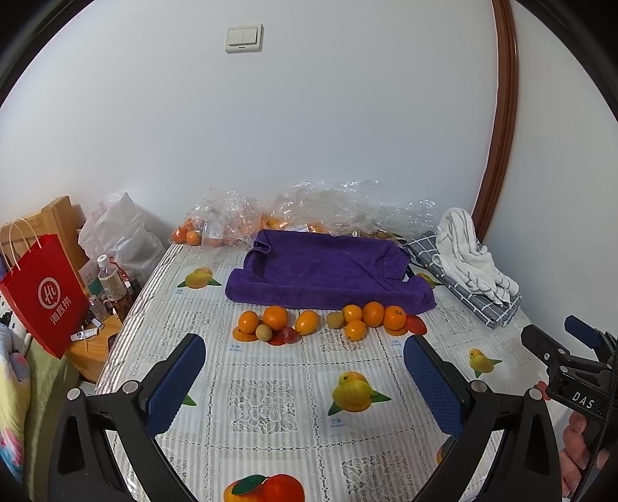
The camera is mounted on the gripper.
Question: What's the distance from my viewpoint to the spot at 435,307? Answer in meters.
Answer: 0.429 meters

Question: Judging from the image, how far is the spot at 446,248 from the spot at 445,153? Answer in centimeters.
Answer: 30.0 centimeters

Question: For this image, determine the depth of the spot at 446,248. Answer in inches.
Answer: 21.4 inches

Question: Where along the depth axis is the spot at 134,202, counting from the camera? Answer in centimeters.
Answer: 57.6 centimeters

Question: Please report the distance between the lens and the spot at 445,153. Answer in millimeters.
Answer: 570 millimeters

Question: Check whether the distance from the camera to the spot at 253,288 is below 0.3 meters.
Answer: Nope

